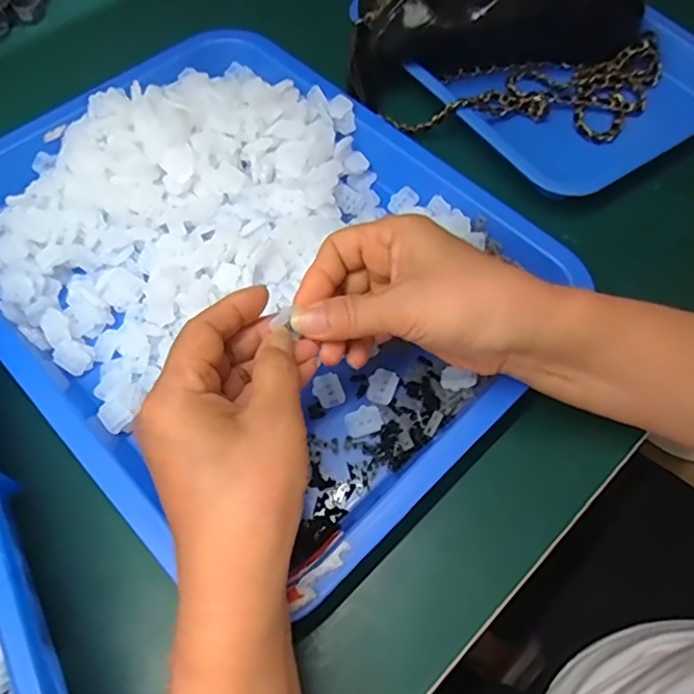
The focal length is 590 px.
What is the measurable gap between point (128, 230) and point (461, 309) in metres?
0.247

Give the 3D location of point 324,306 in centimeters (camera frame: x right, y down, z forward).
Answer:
(-1.2, -2.0, 29.9)

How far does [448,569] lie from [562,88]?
0.403 meters

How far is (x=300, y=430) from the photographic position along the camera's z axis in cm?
25.1

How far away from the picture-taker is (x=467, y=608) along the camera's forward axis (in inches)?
12.35

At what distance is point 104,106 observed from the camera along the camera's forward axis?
43.1cm

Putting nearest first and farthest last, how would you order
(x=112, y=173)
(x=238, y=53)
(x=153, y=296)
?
(x=153, y=296), (x=112, y=173), (x=238, y=53)

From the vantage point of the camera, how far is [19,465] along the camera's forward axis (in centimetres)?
35.3

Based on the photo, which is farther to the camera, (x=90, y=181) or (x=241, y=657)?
(x=90, y=181)

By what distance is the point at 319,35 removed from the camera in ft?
2.179

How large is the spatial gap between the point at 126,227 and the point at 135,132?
0.224ft

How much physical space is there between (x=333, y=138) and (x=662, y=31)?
0.320m

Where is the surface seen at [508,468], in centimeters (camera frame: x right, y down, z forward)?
(9.4, 7.1, 34.3)

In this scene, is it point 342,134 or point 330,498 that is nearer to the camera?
point 330,498

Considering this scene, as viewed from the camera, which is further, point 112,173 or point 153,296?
point 112,173

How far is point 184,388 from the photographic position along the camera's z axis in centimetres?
23.9

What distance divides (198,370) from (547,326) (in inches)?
6.28

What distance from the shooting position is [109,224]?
1.324 feet

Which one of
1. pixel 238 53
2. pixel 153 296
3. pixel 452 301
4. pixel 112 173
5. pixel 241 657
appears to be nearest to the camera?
pixel 241 657

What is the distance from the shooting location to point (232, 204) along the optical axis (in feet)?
1.340

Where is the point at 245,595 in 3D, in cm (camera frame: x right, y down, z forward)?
(-3.8, 9.4, 22.2)

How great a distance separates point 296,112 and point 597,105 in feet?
0.826

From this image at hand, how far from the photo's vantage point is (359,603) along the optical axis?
31.1 centimetres
